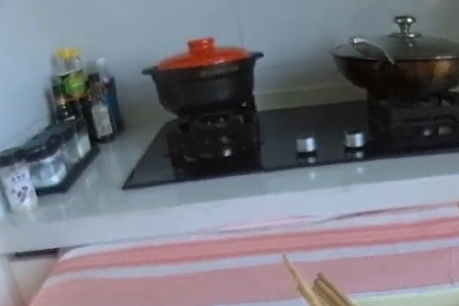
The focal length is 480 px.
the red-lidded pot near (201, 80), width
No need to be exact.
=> 8in
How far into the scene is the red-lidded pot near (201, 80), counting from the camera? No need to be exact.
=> 34in
